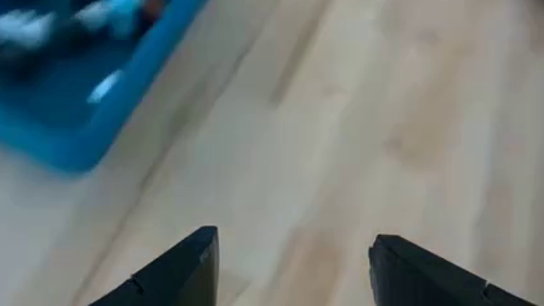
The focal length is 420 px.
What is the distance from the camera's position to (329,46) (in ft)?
1.306

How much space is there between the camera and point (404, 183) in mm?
343

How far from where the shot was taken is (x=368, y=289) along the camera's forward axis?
29.2 cm

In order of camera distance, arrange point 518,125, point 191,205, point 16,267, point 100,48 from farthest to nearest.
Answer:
point 518,125
point 100,48
point 191,205
point 16,267

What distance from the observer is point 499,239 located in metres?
0.341

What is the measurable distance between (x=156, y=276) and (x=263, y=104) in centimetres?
28.0

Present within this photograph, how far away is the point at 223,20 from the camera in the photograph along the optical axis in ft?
1.244

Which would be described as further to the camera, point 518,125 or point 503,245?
point 518,125

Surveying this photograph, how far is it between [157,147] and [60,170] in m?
0.066

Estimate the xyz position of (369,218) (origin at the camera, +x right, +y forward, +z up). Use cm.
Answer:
(7.4, 31.9, -5.0)

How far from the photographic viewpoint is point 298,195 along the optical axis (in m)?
0.313

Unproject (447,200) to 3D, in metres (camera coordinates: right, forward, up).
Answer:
(0.144, 0.346, -0.039)

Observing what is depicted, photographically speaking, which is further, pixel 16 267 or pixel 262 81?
pixel 262 81

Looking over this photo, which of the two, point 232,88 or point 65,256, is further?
point 232,88

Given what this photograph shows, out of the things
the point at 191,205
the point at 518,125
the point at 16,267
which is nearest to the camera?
the point at 16,267

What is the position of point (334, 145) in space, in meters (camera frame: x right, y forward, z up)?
(0.051, 0.344, 0.005)

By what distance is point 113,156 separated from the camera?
290 mm

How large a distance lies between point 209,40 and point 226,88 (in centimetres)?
5.1

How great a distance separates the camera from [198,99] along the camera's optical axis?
0.332 m

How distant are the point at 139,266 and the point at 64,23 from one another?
0.646ft

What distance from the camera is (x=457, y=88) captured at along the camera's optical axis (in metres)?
0.414

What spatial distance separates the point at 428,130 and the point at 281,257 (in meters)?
0.185

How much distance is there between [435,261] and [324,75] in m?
0.306
